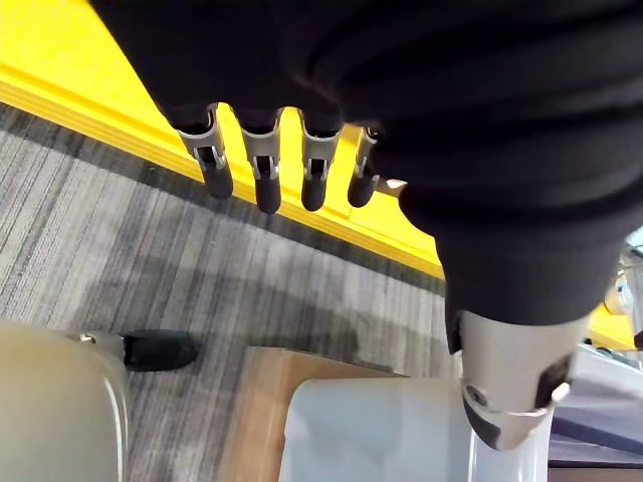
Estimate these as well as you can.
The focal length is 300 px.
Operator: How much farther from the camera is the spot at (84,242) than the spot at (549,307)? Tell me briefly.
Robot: Approximately 0.401 metres.
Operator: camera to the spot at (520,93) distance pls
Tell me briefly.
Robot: Approximately 0.044 metres.
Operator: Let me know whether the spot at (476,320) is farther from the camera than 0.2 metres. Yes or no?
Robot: No.
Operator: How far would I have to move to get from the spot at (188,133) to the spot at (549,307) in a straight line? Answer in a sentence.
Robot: I get 0.126 metres.
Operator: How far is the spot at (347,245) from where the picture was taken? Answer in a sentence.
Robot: The camera is 0.666 metres from the spot at (347,245).
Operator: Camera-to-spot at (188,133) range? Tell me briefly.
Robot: Estimated at 0.116 metres.
